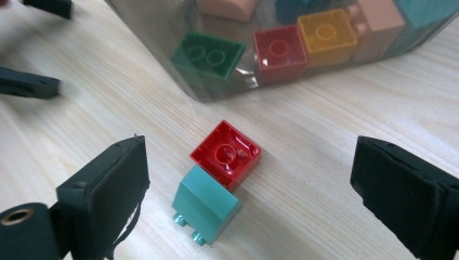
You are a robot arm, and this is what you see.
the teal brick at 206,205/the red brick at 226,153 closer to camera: The teal brick
